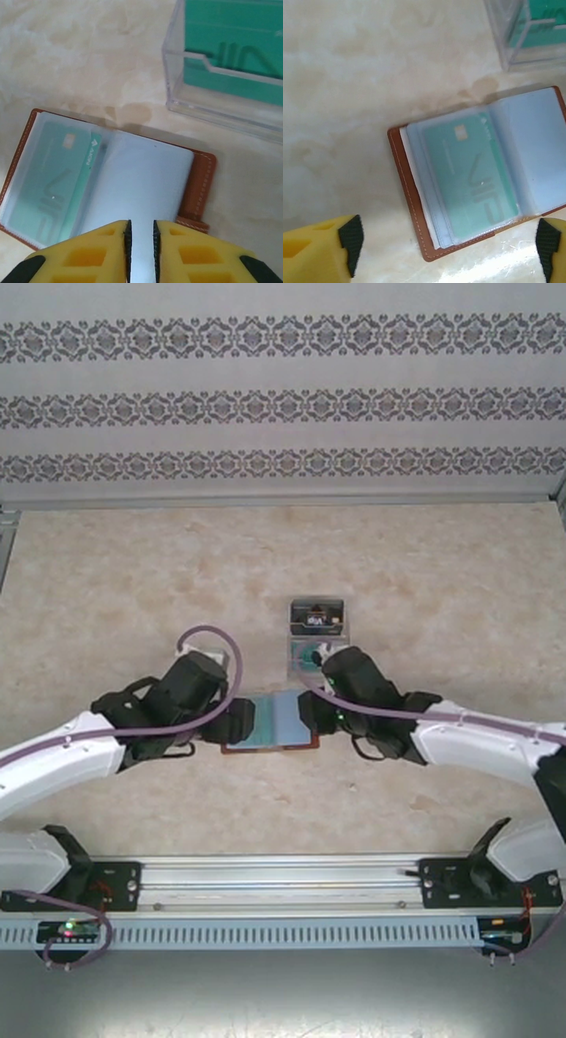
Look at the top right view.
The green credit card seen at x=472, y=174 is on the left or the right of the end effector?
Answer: Right.
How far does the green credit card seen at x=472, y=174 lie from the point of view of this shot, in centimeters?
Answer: Approx. 17.6 cm.
